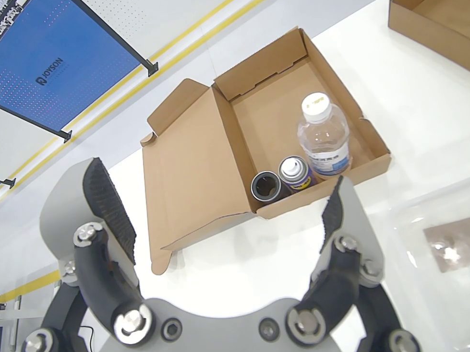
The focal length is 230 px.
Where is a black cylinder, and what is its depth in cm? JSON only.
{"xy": [266, 187], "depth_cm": 37.9}
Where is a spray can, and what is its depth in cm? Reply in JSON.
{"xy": [293, 170], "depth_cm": 32.3}
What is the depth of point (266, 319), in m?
0.062
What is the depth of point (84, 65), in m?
2.230
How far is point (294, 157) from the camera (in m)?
0.330
